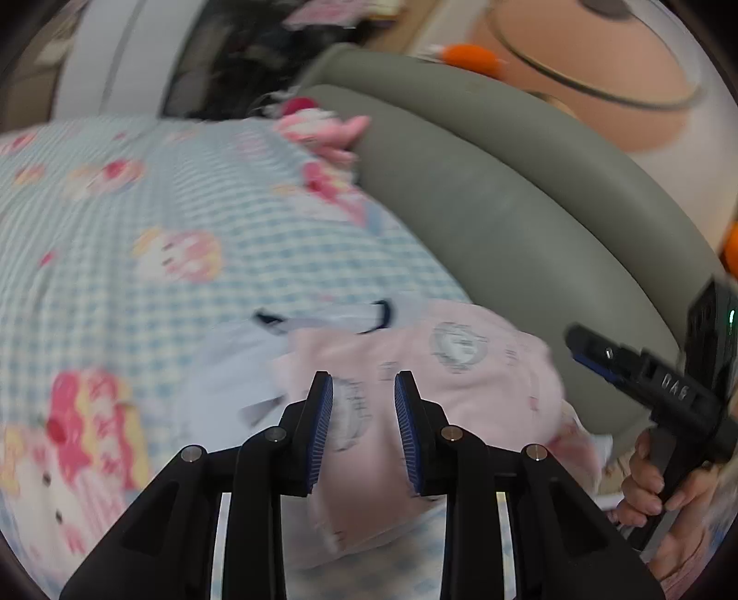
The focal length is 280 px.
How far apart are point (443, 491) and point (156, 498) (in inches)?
3.00

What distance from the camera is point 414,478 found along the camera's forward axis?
2.76 inches

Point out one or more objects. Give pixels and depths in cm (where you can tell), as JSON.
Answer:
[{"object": "pale pink printed garment", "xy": [415, 369]}, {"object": "pale blue garment", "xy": [222, 369], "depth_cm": 22.6}]

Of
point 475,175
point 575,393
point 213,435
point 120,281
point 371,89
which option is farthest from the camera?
point 371,89

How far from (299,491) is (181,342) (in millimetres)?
270

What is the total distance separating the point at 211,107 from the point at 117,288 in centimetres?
170.5

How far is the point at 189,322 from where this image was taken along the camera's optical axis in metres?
0.284

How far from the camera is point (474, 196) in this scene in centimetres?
52.4

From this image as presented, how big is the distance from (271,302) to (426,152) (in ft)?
1.679

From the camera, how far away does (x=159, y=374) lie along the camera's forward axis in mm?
229

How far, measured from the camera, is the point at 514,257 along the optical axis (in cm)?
47.6

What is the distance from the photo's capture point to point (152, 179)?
1.455 ft

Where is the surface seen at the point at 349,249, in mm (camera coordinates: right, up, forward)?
(-20, 87, 431)

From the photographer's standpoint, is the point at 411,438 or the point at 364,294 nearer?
the point at 411,438

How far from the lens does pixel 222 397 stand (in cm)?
21.0

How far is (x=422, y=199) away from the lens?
1.914 ft

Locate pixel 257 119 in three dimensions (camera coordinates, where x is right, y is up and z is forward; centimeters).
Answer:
(-30.8, 54.9, 66.4)

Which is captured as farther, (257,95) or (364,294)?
(257,95)
